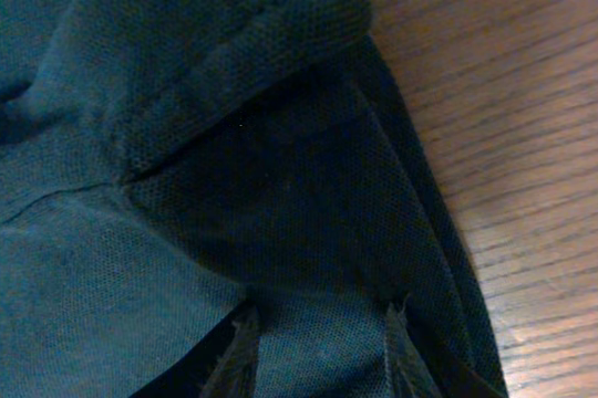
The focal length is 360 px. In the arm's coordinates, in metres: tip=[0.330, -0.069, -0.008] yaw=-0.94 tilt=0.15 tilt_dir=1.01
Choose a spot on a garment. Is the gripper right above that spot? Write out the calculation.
Garment: at (202, 178)
Going straight down, the gripper lands at: (323, 324)
Error right in the image ≈ -0.031 m
Error up in the image ≈ 0.040 m
Image right, in the arm's axes = (cos(yaw), sin(yaw)) = (cos(-0.94), sin(-0.94)) = (0.590, -0.808)
Image up, in the arm's axes = (-sin(yaw), cos(yaw)) = (0.808, 0.590)
Move = error right × image right + error up × image up = -0.031 × (0.590, -0.808) + 0.040 × (0.808, 0.590) = (0.014, 0.049) m
Target = tip + move = (0.330, -0.069) + (0.014, 0.049) = (0.344, -0.020) m
Distance to move = √(0.014² + 0.049²) = 0.051 m
Lined up (within 0.02 m)? 0.051 ≥ 0.02, so no
